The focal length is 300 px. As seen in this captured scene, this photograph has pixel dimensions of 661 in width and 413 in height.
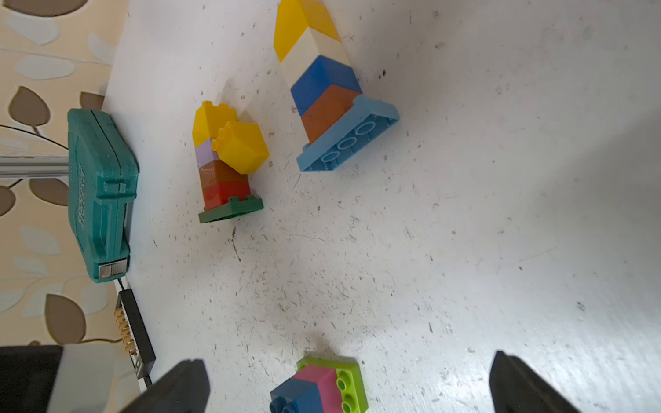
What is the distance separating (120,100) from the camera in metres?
0.52

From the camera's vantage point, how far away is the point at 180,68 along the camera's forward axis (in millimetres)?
365

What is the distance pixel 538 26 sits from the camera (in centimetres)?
13.2

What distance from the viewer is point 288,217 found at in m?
0.26

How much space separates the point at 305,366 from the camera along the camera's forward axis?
0.796 feet

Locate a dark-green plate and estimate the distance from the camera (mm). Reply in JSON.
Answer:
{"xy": [231, 210], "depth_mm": 257}

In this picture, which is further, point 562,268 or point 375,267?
point 375,267

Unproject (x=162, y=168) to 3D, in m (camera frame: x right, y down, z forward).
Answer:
(-0.235, -0.050, 0.427)

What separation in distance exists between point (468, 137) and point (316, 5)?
0.423 feet

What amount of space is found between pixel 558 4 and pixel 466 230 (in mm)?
105

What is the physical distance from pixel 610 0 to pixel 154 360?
0.66 m

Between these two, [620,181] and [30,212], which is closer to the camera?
[620,181]

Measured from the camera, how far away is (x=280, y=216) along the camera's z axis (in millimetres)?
265

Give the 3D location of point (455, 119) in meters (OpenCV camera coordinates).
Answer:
(0.069, -0.044, 0.159)

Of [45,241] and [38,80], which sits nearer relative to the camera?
[38,80]

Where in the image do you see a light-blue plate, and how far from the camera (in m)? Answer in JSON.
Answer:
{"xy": [347, 139], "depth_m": 0.178}

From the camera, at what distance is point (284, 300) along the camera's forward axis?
27.2cm

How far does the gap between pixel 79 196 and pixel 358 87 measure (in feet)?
2.02

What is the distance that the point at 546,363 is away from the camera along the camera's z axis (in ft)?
0.46
